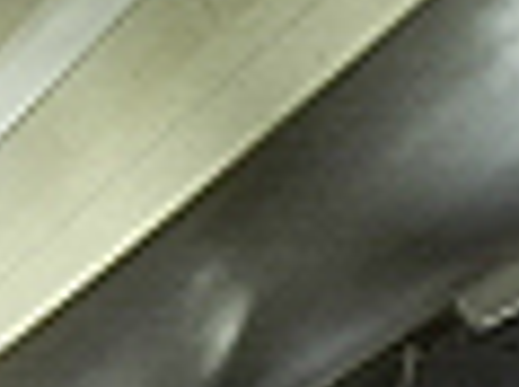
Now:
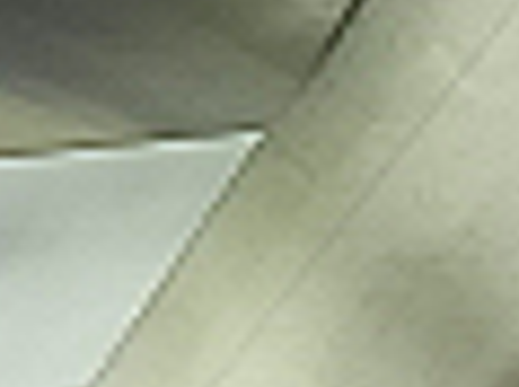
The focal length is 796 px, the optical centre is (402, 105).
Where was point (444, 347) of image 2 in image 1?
hidden
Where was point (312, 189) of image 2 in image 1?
[210, 32]
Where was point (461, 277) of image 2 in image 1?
hidden
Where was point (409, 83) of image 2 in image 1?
out of view
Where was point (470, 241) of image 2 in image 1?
hidden
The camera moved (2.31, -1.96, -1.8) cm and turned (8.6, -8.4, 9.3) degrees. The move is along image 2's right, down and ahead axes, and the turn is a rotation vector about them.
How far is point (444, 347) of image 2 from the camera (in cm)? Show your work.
In image 1: hidden, so can't triangulate
Depth by eye: about 81.7 cm
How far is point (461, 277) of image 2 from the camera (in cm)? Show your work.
In image 1: hidden, so can't triangulate
Depth by eye: about 80.2 cm
